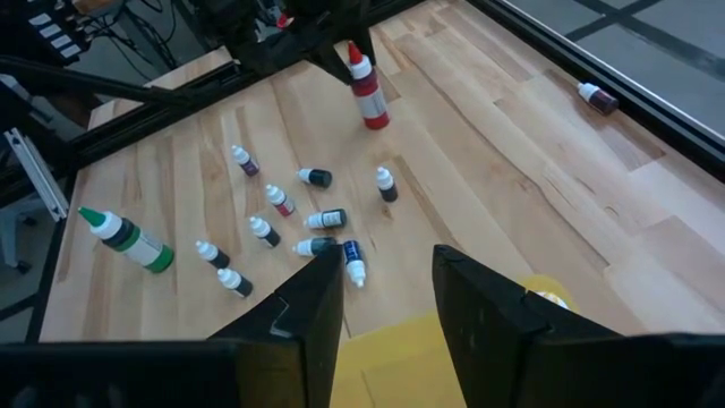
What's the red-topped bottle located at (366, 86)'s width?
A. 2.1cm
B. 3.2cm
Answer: B
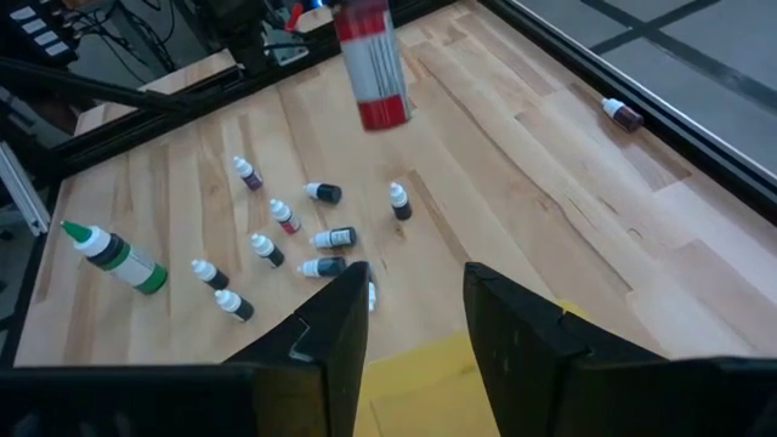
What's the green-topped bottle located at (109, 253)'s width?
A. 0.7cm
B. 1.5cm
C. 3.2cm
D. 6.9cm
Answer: C
